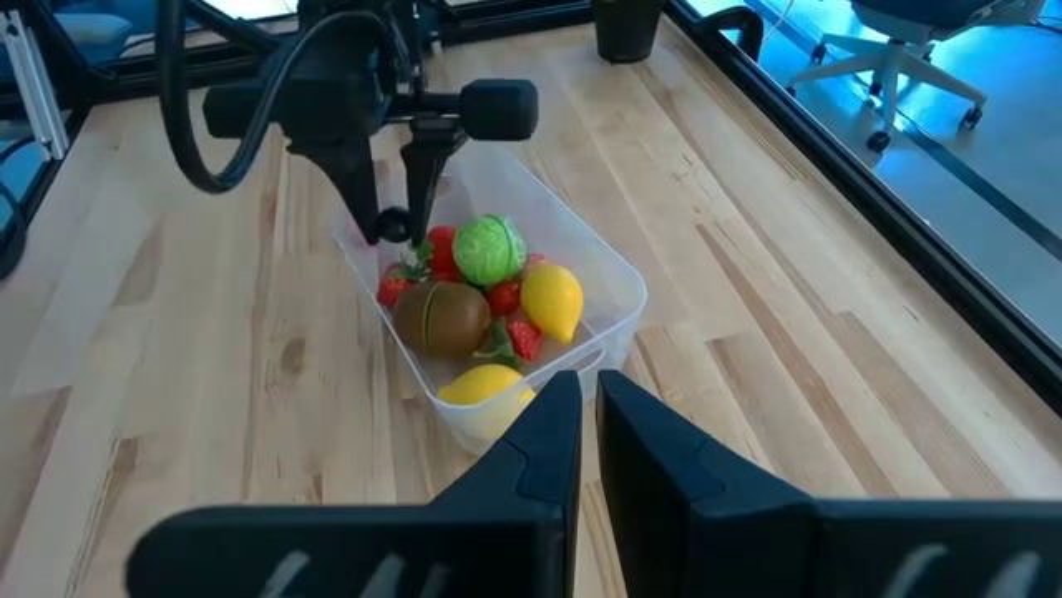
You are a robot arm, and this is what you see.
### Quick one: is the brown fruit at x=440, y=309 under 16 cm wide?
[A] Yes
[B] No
[A] Yes

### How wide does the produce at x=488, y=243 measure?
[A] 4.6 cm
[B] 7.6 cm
[A] 4.6 cm

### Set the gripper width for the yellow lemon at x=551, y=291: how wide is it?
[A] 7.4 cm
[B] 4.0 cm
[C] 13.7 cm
[B] 4.0 cm

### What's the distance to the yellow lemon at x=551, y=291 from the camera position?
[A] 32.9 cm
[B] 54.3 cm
[A] 32.9 cm

